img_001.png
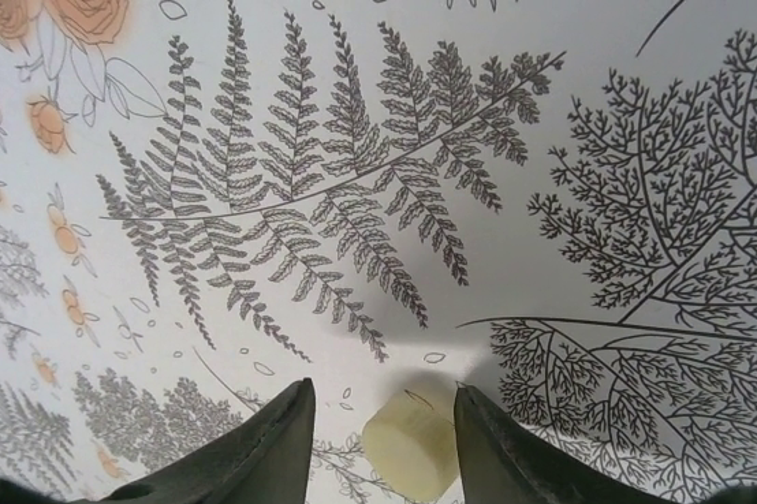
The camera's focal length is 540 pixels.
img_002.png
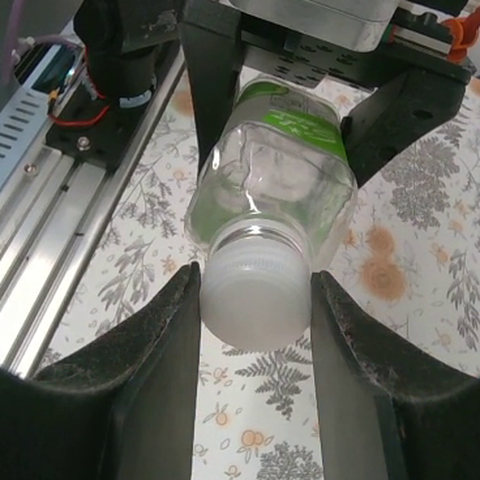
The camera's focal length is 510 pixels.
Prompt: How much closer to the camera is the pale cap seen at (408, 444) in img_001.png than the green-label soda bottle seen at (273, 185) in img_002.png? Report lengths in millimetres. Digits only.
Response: 30

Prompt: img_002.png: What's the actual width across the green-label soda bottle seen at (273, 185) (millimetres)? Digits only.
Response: 58

